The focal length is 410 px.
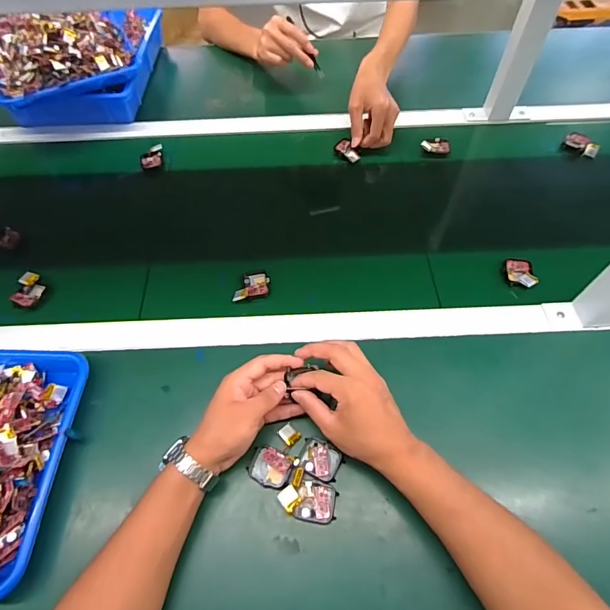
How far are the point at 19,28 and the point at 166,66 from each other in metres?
0.269

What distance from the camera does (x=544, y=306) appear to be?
539 millimetres

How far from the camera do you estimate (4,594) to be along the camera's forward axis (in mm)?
372

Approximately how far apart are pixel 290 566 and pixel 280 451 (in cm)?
10.8

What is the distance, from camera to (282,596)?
1.262 feet

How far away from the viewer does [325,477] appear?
1.409ft

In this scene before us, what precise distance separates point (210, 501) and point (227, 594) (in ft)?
0.271

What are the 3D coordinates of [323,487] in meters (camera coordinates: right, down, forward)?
(0.019, 0.190, 0.423)

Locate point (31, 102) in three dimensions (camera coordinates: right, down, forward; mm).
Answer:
(-445, -330, 662)

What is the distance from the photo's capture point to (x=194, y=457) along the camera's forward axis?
1.290 ft

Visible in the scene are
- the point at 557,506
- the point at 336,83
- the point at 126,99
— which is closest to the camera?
the point at 557,506

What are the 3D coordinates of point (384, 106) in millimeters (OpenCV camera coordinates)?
(130, -324, 664)

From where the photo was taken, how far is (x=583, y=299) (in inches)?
20.11

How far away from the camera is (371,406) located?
387mm

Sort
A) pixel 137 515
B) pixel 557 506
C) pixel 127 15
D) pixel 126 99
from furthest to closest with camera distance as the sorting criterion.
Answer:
1. pixel 127 15
2. pixel 126 99
3. pixel 557 506
4. pixel 137 515

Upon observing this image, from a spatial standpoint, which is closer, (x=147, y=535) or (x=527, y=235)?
(x=147, y=535)

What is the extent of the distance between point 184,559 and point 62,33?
828 millimetres

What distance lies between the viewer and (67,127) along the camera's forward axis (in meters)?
0.760

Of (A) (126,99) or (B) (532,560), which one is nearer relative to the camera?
(B) (532,560)

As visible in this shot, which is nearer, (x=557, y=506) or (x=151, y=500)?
(x=151, y=500)

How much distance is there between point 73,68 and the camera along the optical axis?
0.680 m

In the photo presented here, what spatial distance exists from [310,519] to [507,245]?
763 millimetres

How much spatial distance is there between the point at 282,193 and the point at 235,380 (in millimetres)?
940
